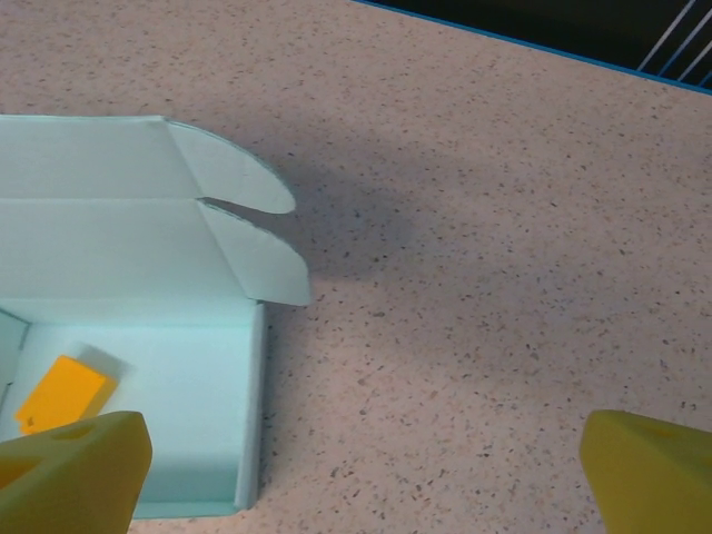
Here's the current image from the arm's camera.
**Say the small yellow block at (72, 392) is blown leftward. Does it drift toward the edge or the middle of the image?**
The edge

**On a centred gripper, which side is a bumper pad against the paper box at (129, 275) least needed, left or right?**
Right

